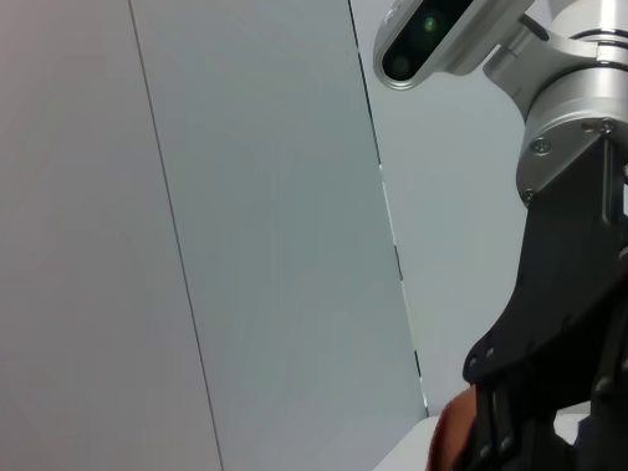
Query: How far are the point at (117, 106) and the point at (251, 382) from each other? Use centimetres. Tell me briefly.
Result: approx 26.7 cm
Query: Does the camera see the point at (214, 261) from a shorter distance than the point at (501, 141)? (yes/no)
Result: Yes
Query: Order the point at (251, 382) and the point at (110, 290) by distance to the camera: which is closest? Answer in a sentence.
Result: It looks like the point at (110, 290) is nearer.
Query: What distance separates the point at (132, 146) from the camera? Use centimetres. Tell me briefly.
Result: Roughly 56.2 cm.
